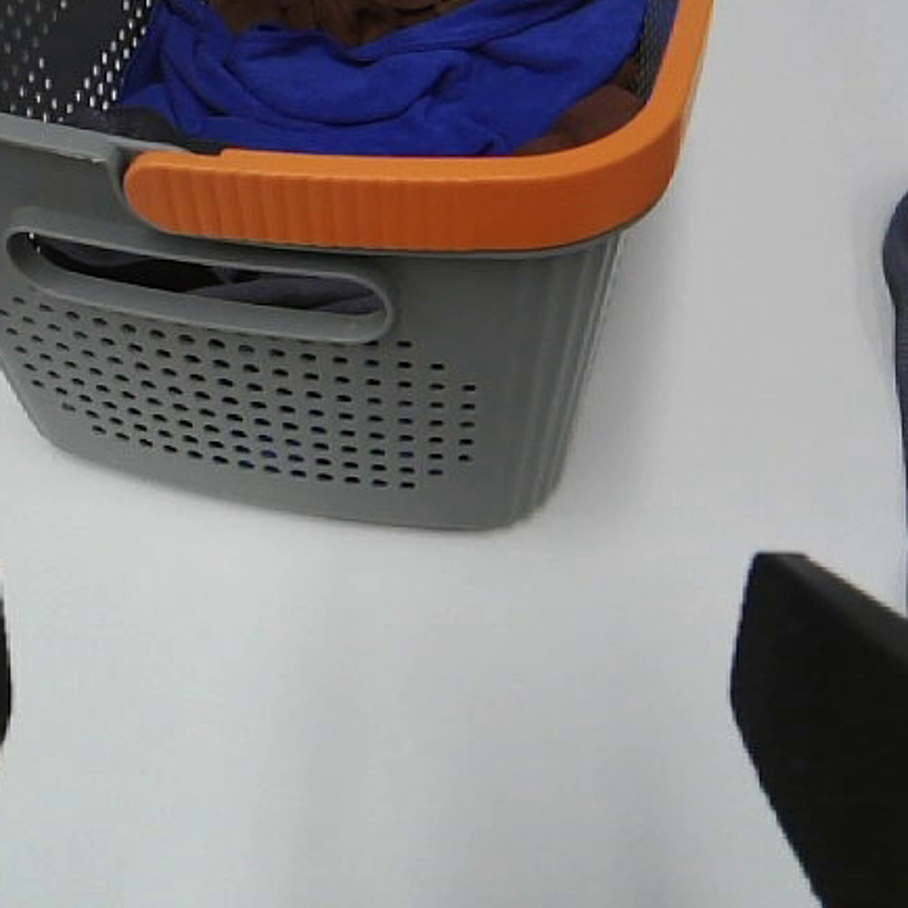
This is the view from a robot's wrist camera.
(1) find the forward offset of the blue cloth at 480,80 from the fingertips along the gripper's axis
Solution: 0.429 m
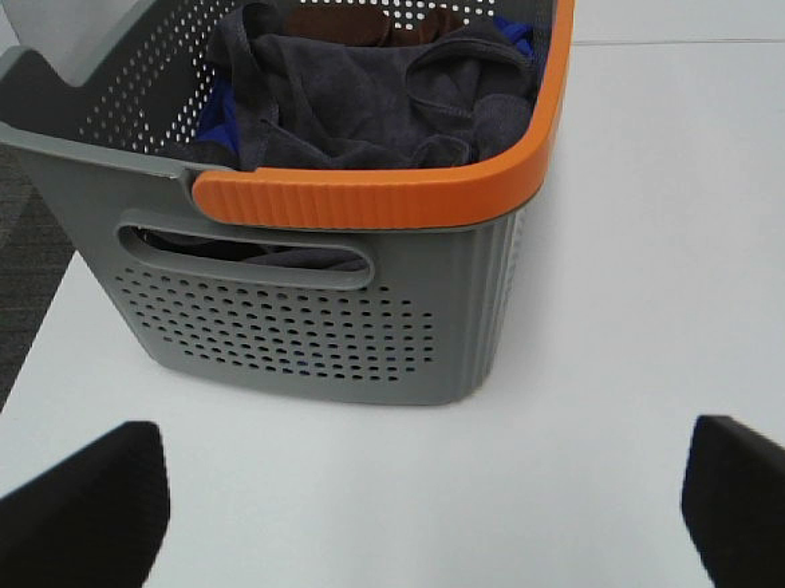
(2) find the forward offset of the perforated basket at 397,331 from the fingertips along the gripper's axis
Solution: 0.208 m
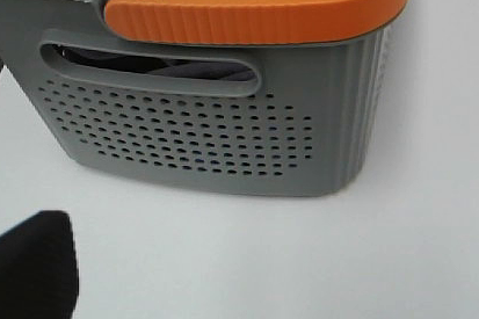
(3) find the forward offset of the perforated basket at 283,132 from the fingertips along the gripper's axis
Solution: 0.209 m
